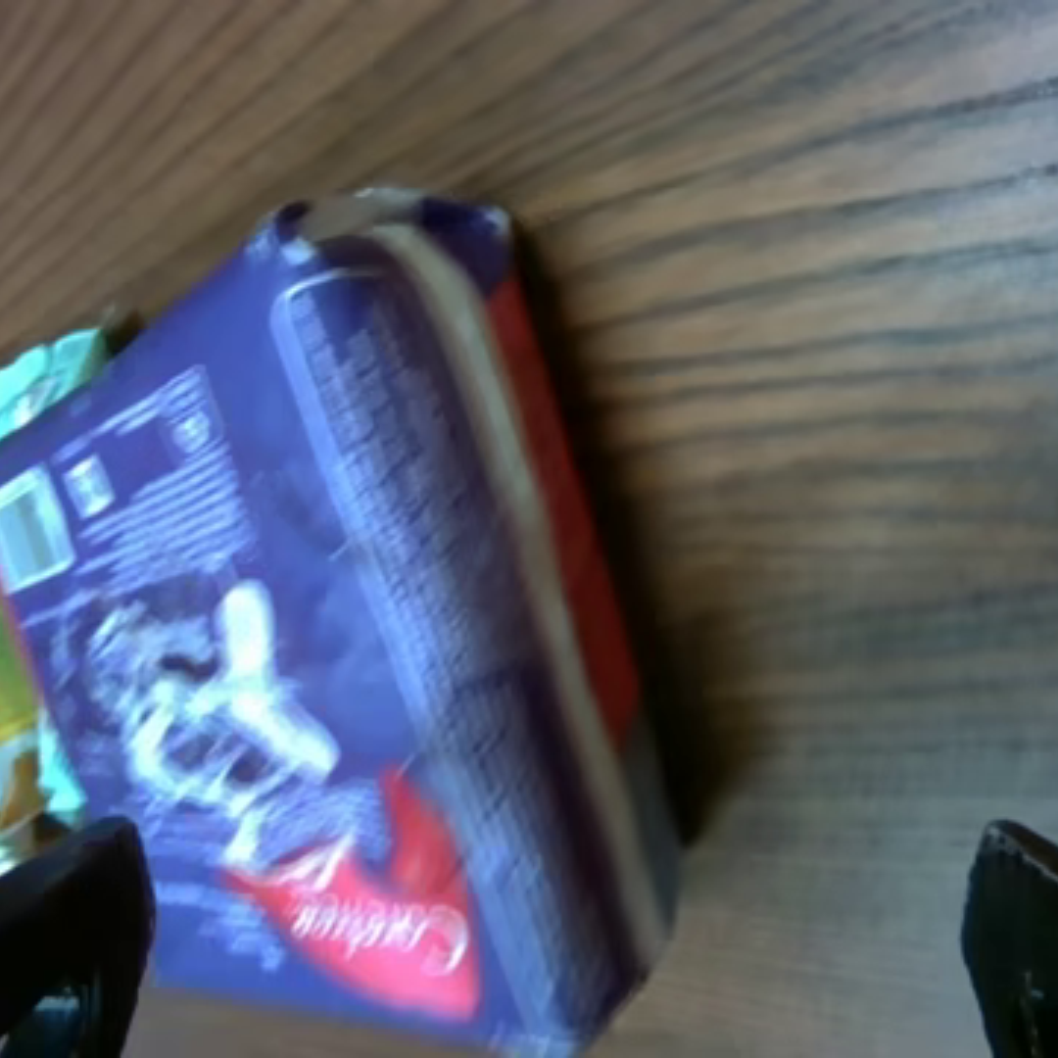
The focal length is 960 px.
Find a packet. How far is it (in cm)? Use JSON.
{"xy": [283, 515], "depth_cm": 13.0}
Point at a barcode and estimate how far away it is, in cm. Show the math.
Pixel: (22, 518)
Edge pixels: (8, 484), (44, 580)
Size in the image = √((44 - 8)² + (580 - 484)²) = 103 px
True size ≈ 1.9 cm
Depth = focal length × true size / size in the image = 960 × 1.9 / 103 = 17.7 cm
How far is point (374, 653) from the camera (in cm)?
12.8
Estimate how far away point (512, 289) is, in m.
0.151
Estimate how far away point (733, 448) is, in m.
0.149
